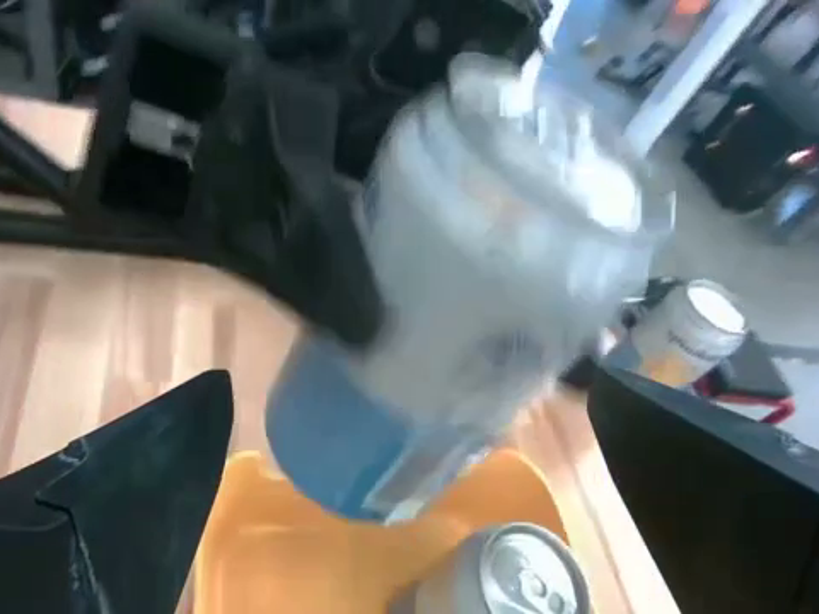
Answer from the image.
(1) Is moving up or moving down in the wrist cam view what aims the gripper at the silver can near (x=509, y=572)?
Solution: Down
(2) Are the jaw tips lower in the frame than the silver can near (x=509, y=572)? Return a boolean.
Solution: False
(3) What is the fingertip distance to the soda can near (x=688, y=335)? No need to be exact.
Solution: 41 cm
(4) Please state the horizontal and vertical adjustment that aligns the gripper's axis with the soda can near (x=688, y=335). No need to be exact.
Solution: Right: 24 cm, down: 12 cm
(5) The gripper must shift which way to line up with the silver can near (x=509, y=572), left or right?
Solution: Right
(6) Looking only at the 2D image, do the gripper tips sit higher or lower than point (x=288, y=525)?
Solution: Higher
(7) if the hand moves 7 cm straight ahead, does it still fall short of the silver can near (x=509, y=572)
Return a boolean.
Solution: True
